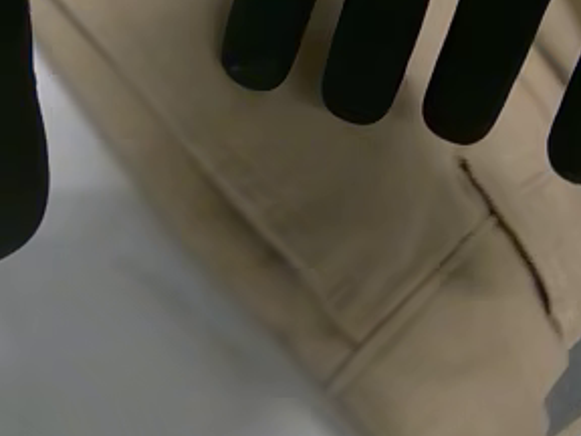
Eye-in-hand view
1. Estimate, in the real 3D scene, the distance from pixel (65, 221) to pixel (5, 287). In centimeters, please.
1.9 centimeters
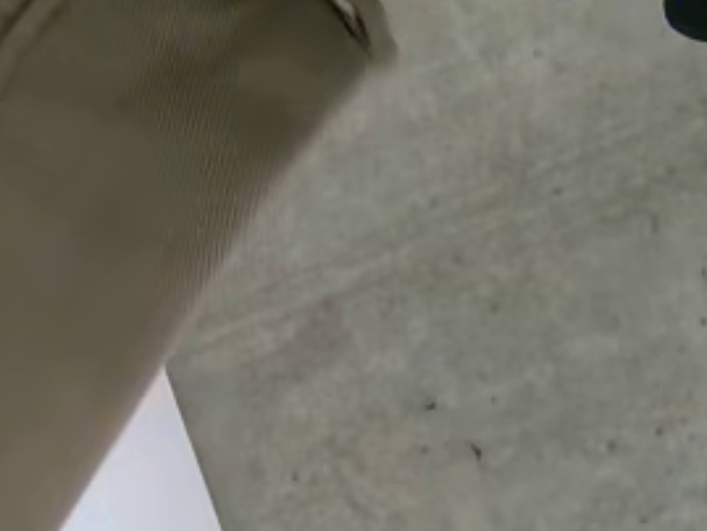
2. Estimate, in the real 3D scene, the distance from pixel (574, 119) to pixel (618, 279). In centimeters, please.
10.6 centimeters
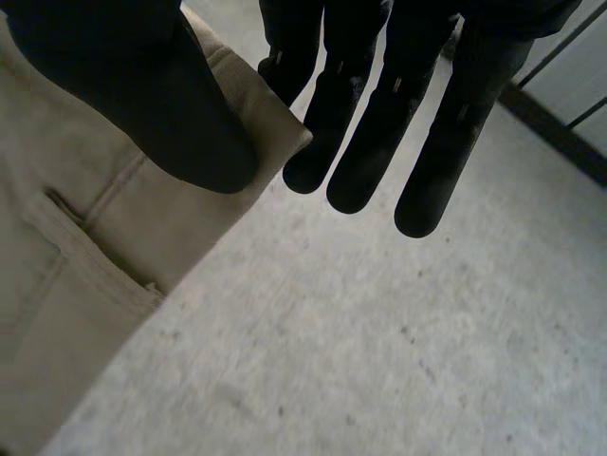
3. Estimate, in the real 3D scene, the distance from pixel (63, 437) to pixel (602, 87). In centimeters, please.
143.2 centimeters
